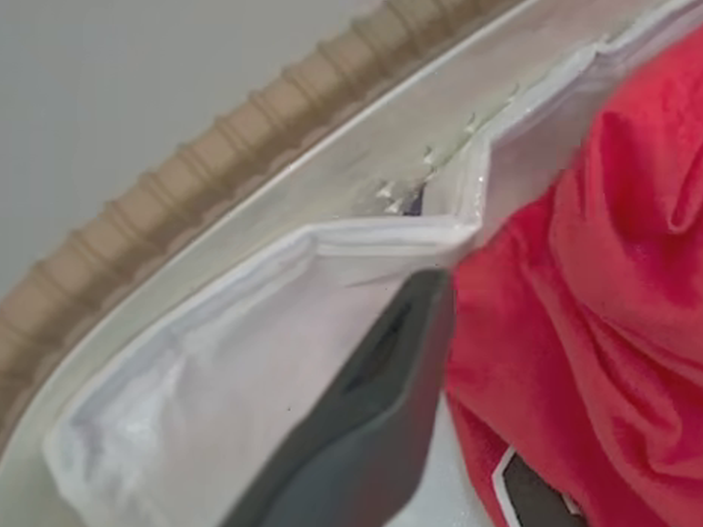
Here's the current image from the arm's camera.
Prompt: Check if the point at <522, 70> is closer to camera than the point at <213, 50>. (Y/N)
Response: Y

Prompt: Check if the point at <126, 15> is closer to camera than the point at <569, 112>. (Y/N)
Response: N

Prompt: How far back from the lens is the point at <333, 209>?
Response: 16.7 cm

Prompt: What depth does the camera see the point at <359, 197> at?
Response: 16.8 cm

Prompt: From this vantage point, how far off is the point at <321, 181>?
Response: 15.8 cm

Prompt: Now find how far the point at <321, 181> is from the point at <333, 209>.
Response: 1.0 cm

